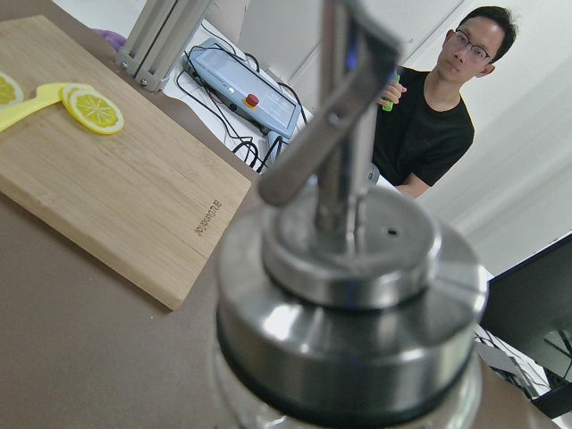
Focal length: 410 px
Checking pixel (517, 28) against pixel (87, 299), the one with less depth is pixel (87, 299).
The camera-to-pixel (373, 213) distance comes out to 6.1 in.
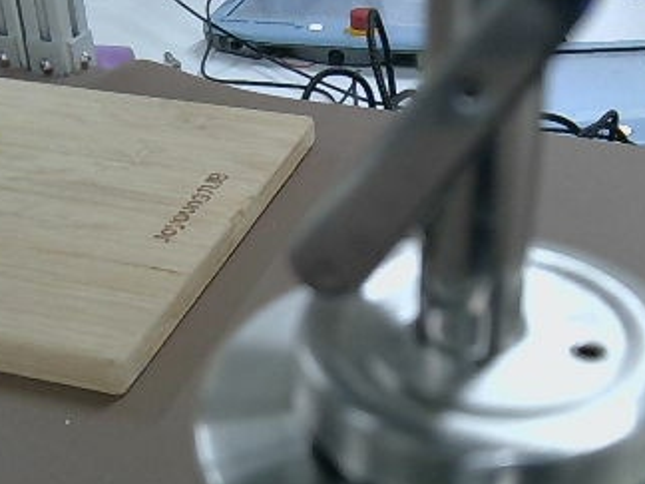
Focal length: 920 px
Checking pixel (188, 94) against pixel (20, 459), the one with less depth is pixel (20, 459).
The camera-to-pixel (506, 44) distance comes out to 4.7 in.
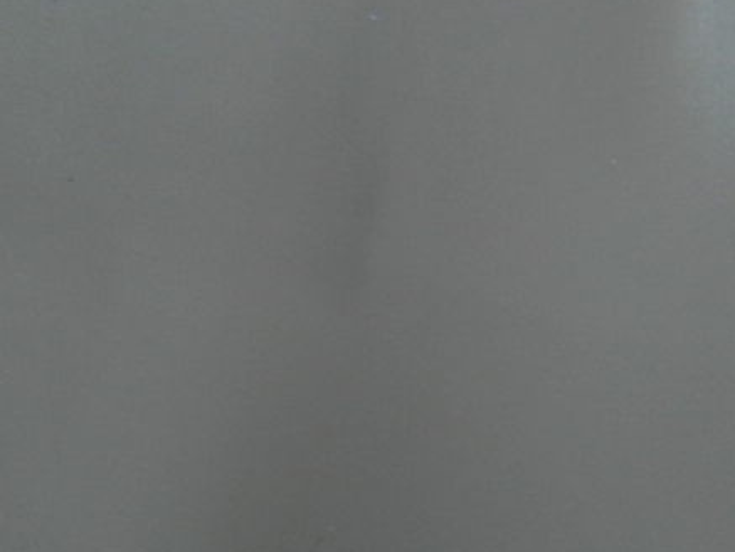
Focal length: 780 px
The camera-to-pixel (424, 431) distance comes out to 12.4 in.
